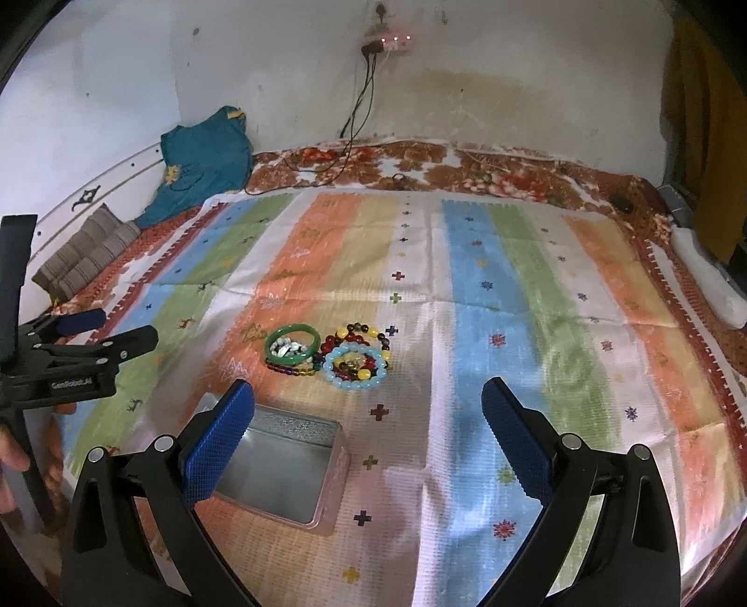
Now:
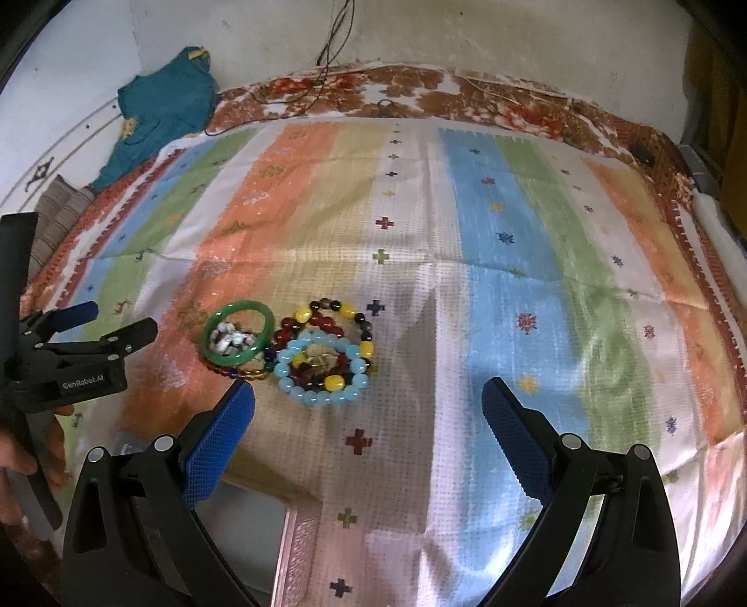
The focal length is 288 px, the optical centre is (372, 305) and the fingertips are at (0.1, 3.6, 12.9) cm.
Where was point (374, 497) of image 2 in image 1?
[389, 446]
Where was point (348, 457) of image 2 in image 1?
[371, 423]
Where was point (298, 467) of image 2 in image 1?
[335, 430]
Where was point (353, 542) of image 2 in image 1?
[373, 477]
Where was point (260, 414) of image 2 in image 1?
[308, 397]
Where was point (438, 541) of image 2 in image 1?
[435, 476]
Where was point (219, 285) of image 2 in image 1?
[275, 313]
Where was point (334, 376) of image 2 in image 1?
[363, 369]
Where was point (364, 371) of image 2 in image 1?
[384, 367]
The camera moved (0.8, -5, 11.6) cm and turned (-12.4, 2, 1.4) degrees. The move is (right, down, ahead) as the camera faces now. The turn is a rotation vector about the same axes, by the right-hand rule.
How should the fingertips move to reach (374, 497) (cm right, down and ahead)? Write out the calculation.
Same point in image 1: (389, 446)
Lens distortion: too large to triangulate
Depth by eye ≈ 16.3 cm
Right of the camera ≈ 0.1 cm
Down from the camera ≈ 12.9 cm
Offset = (right, down, depth) - fingertips = (0.1, 12.9, 16.3) - (0.1, 3.6, 12.9) = (0.0, 9.3, 3.4) cm
Between the fingers? no
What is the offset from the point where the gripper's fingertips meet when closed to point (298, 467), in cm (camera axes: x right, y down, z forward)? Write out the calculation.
Same point in image 1: (335, 430)
Lens distortion: too large to triangulate
Depth by eye ≈ 18.3 cm
Right of the camera ≈ -5.5 cm
Down from the camera ≈ 11.9 cm
Offset = (right, down, depth) - fingertips = (-5.5, 11.9, 18.3) - (0.1, 3.6, 12.9) = (-5.6, 8.3, 5.4) cm
Between the fingers? no
